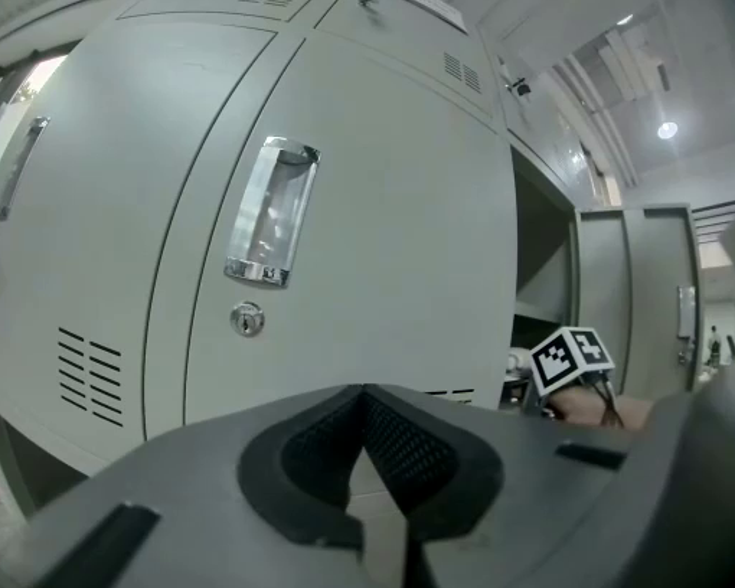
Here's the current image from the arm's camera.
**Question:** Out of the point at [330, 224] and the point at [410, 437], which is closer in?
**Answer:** point at [410, 437]

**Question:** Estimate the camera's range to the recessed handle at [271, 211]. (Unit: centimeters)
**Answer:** 13.1

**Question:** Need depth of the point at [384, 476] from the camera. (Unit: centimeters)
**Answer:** 8.9

